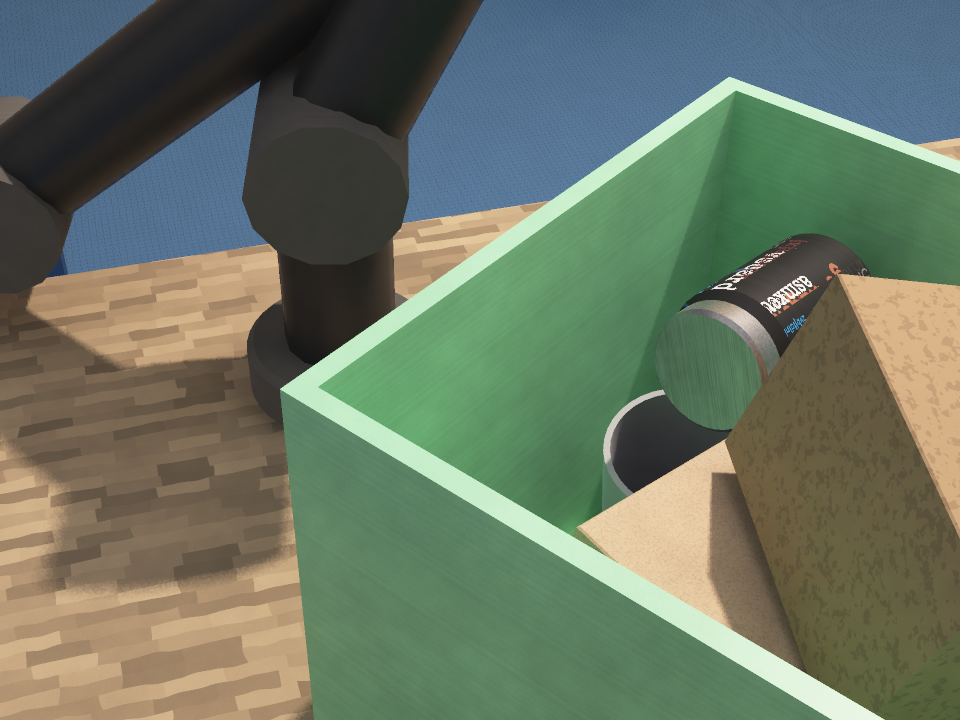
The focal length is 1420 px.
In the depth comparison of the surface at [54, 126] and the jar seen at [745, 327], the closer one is the jar seen at [745, 327].
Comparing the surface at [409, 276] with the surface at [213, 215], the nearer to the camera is the surface at [409, 276].
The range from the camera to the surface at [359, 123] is 69.4 cm.
